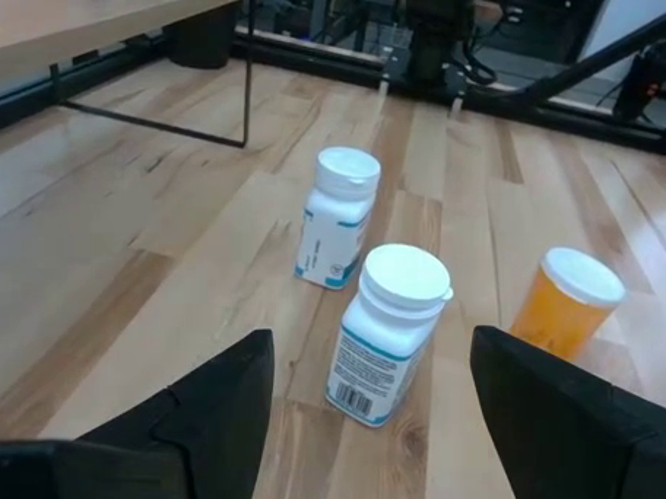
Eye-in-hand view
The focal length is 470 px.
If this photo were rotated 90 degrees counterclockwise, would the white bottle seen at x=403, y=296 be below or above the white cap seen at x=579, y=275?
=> below
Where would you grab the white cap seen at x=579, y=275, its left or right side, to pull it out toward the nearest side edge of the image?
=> right
